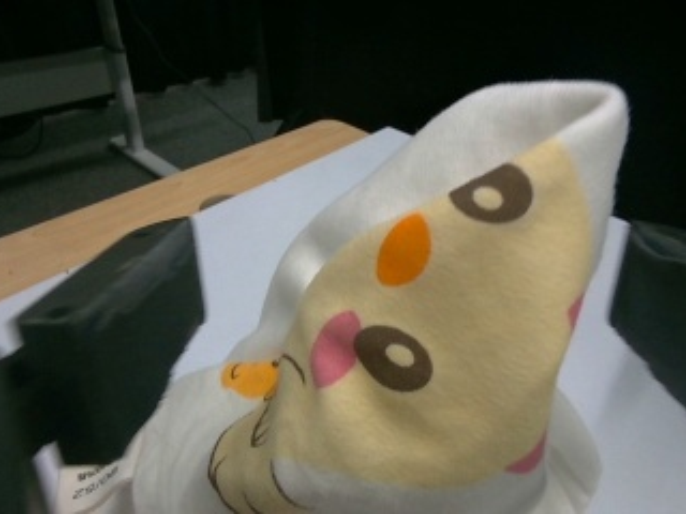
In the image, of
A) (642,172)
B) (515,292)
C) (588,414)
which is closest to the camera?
(515,292)

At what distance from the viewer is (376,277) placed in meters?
0.08

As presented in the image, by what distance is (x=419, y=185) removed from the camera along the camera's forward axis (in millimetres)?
97

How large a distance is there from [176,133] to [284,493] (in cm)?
219.1

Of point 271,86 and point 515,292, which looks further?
point 271,86

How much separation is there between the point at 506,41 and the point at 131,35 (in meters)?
1.98

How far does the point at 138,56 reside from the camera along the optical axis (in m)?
2.25

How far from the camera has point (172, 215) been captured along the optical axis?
43.9cm

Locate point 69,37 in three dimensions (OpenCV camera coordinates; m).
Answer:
(-1.108, -0.894, 1.955)

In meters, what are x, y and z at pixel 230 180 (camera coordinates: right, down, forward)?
(-0.117, -0.079, 0.494)

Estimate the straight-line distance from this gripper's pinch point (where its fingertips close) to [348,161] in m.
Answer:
0.41

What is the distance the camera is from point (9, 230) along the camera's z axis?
4.793 feet

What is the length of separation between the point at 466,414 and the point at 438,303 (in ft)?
0.06

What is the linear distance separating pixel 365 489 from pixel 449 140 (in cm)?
6.7

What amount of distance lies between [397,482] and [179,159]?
6.478 feet

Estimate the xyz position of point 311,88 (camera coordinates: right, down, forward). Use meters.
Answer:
(-0.091, -0.503, 1.399)

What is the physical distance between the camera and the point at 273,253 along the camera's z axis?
0.38 meters

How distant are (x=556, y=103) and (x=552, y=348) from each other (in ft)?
0.14

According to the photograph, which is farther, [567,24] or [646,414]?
[567,24]

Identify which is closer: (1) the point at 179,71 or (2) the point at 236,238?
(2) the point at 236,238

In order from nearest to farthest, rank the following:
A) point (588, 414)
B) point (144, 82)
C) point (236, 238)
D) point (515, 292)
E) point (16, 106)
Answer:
point (515, 292), point (588, 414), point (236, 238), point (16, 106), point (144, 82)

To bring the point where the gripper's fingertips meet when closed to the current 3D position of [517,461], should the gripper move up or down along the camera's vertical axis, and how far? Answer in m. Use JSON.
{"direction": "down", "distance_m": 0.031}

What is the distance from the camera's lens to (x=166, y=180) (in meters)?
0.49

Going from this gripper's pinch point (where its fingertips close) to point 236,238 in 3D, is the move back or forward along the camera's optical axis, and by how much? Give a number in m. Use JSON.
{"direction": "forward", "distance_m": 0.279}

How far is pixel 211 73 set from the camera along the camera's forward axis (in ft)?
8.49

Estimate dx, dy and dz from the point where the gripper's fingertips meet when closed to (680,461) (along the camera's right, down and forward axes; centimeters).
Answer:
(18.1, 11.8, 14.8)

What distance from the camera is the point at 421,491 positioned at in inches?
2.93
